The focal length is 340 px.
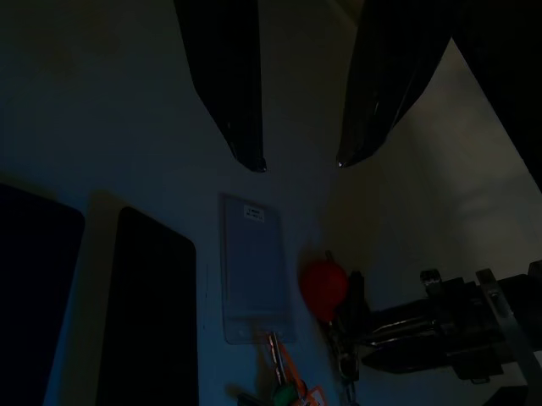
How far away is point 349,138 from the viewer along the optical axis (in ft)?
0.32

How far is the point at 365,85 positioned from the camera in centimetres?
8.1

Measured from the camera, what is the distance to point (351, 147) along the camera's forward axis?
9.6 centimetres
